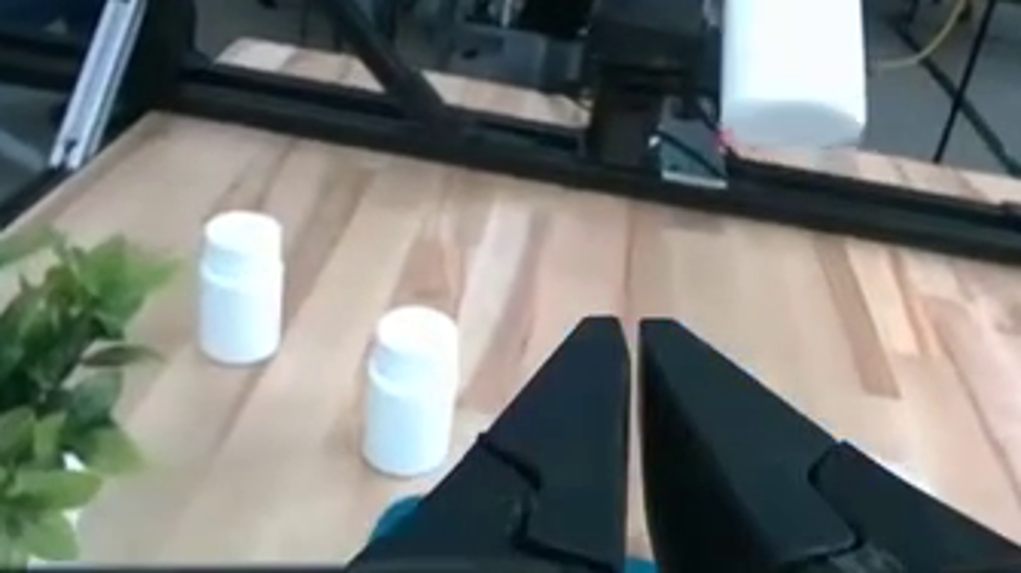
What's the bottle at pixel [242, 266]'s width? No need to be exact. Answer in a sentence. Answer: The real width of the bottle at pixel [242, 266] is roughly 0.04 m.
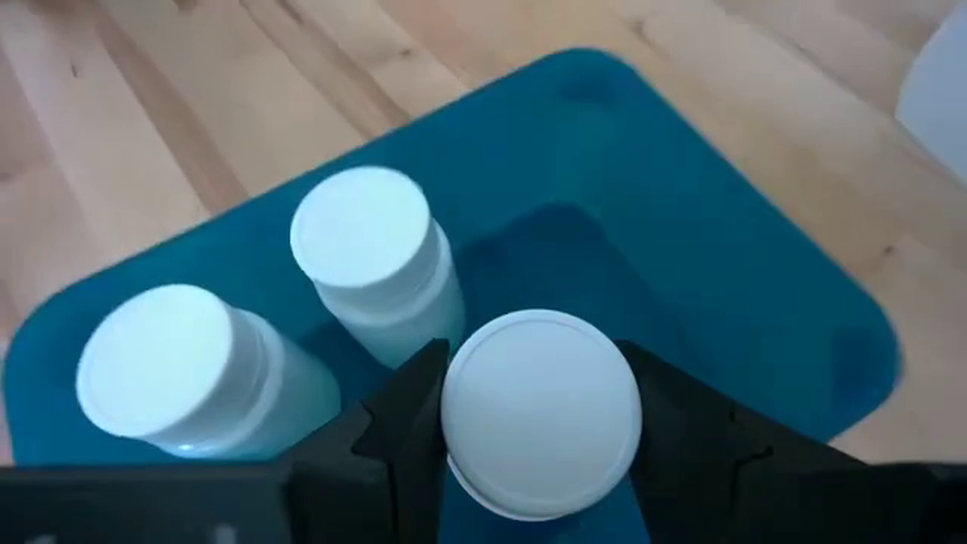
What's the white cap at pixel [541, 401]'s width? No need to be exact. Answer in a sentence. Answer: The real width of the white cap at pixel [541, 401] is roughly 0.03 m.
